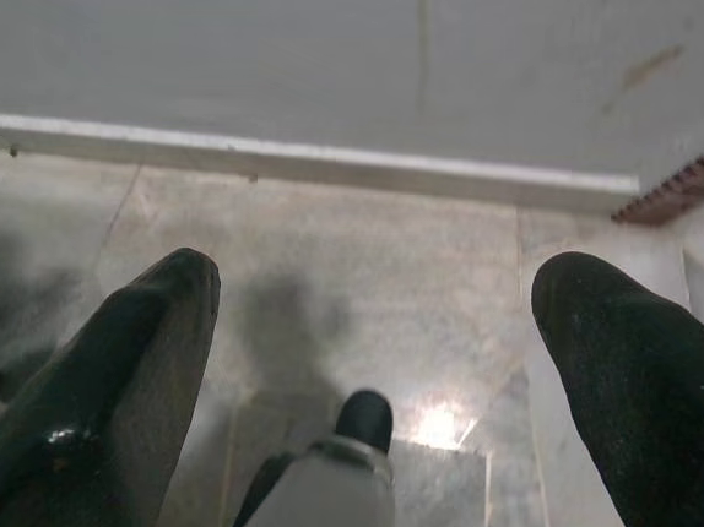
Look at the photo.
Can you tell how far point (x=491, y=222) is from the camera, in cm? Format: JSON
=> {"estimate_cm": 68.0}
Quick one: depth of point (x=161, y=244), in cm? Format: JSON
=> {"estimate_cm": 70.0}
Point (x=128, y=170) from point (x=161, y=244), distance, in cm? Format: JSON
=> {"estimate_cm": 12.9}
How far is point (x=128, y=170) from where the picture was taken, in cm? Format: JSON
=> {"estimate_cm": 72.5}
I'm wondering how far point (x=244, y=373) is from point (x=458, y=422). Give it in cm. Format: JSON
=> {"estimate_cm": 28.0}
Is point (x=458, y=422) nearer than 80 cm to the camera or not? Format: JSON
=> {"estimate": true}
Give me the range from the camera to point (x=114, y=196). Give it in cm. Format: JSON
=> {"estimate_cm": 71.9}
Find the depth of point (x=244, y=373). Give it in cm. Format: JSON
=> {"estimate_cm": 65.6}
